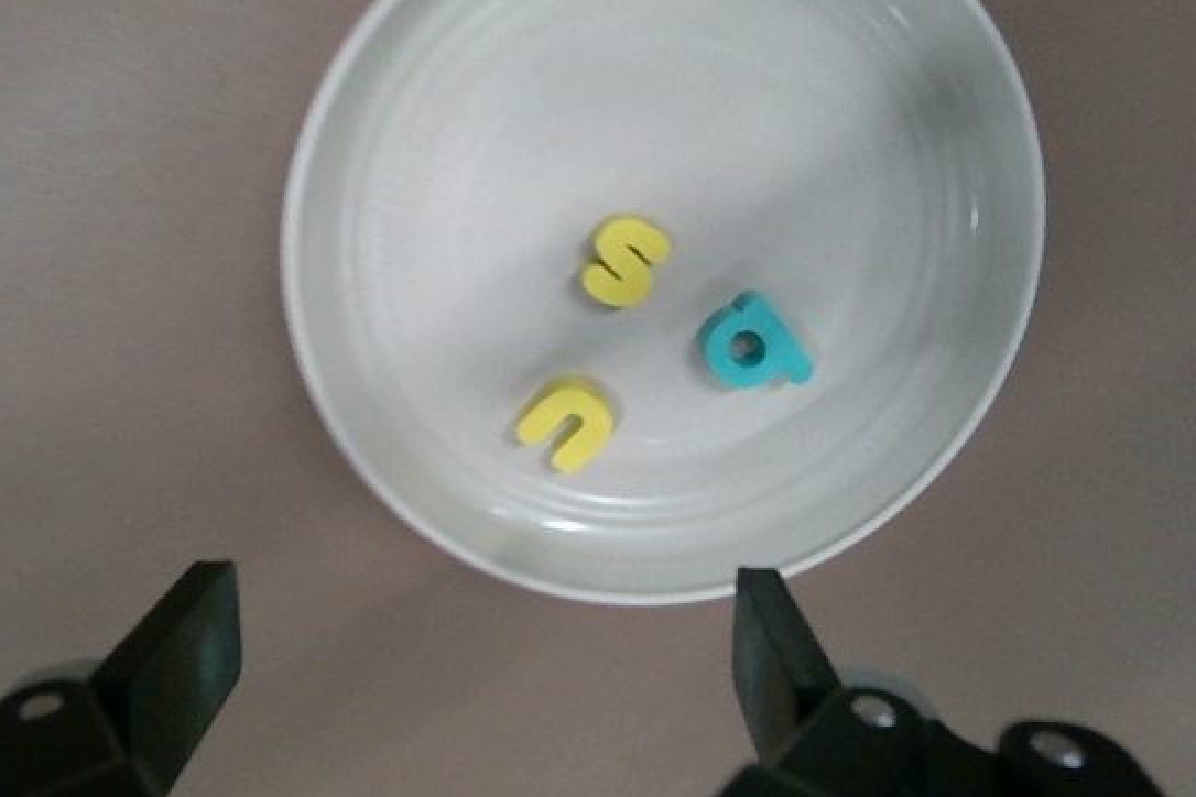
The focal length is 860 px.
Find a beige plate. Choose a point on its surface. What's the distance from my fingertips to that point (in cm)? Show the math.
Where the fingertips would meet: pixel (493, 586), depth ≈ 16.4 cm
Beige plate: pixel (503, 34), depth ≈ 21.9 cm
Forward = object depth - fingertip depth = 21.9 - 16.4 = 5.5 cm
Right of the fingertips ≈ -0.1 cm
Down from the fingertips ≈ -12.2 cm
Straight-line distance = √(forward² + right² + down²) = √(5.5² + (-0.1)² + (-12.2)²) = 13.4 cm
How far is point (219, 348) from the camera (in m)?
0.24
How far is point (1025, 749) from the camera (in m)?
0.10
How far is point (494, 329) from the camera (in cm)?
24.3
